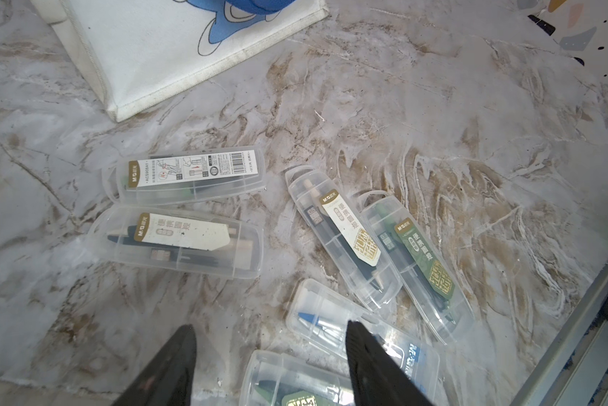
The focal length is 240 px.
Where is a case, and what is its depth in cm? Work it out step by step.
Pixel: (235, 259)
Opposite edges: (91, 227), (263, 251)
Size in the image = sqrt((263 - 91)**2 + (251 - 227)**2) = 174 px
Actual size ~ 14.7 cm
Depth = focal length * actual size / size in the image = 240 * 14.7 / 174 = 20.3 cm
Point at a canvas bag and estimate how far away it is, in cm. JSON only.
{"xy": [151, 31], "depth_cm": 21.0}
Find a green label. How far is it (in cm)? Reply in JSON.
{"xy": [438, 277], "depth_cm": 22.0}
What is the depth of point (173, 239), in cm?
19.6
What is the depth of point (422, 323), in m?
0.223
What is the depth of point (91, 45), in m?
0.188
